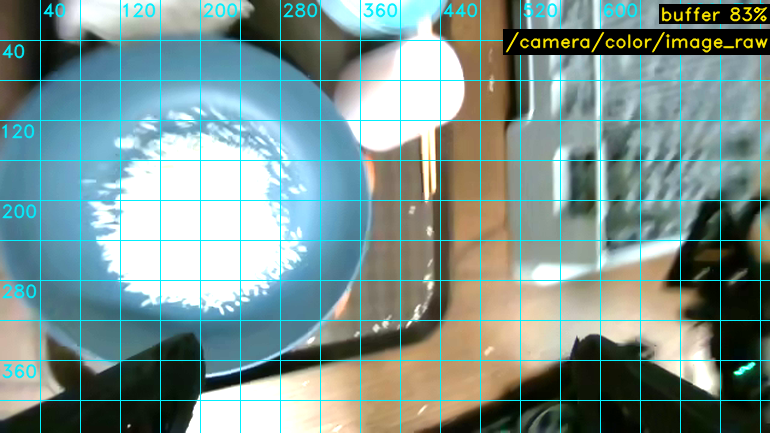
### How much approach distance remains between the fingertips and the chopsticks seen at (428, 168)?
The forward offset of the chopsticks seen at (428, 168) from the gripper's fingertips along the gripper's pointing direction is 27 cm.

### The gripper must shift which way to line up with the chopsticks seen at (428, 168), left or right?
To bring the tool in line with the chopsticks seen at (428, 168), nudge it right.

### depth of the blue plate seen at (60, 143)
In this image, the depth of the blue plate seen at (60, 143) is roughly 22 cm.

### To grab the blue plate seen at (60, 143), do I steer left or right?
To line up with the blue plate seen at (60, 143), the gripper must shift left.

